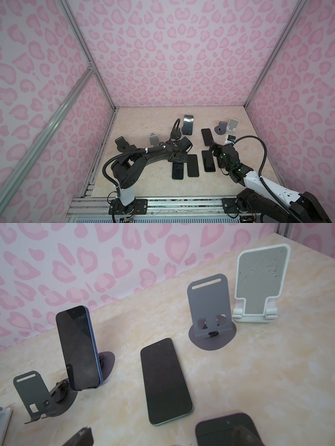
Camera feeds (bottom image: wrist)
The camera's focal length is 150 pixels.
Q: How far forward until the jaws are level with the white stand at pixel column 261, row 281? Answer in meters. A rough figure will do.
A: 0.19 m
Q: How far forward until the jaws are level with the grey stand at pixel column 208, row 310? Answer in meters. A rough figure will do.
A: 0.17 m
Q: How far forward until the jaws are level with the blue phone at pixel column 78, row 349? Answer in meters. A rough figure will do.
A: 0.19 m
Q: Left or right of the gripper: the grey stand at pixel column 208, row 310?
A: Right
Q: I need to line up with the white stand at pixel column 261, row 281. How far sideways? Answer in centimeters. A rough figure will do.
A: Right by 16 cm
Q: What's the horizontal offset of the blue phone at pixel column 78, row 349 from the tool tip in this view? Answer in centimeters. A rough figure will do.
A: Left by 16 cm
